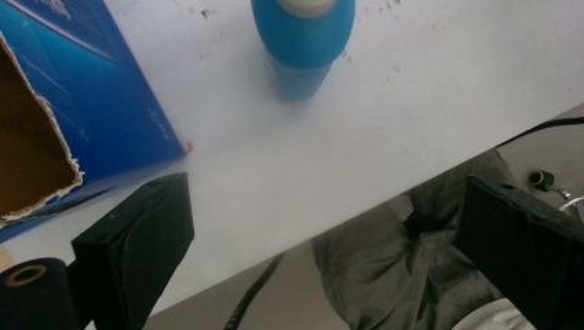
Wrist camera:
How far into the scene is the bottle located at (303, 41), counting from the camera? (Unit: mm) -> about 143 millimeters
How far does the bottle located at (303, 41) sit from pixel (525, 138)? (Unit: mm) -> about 1064 millimeters
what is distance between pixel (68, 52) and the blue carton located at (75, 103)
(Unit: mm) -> about 44 millimeters
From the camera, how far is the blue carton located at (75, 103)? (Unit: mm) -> about 172 millimeters
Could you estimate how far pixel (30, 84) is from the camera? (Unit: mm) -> about 145 millimeters
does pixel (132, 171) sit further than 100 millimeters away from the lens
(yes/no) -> yes
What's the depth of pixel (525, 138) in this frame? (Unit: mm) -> about 924 millimeters
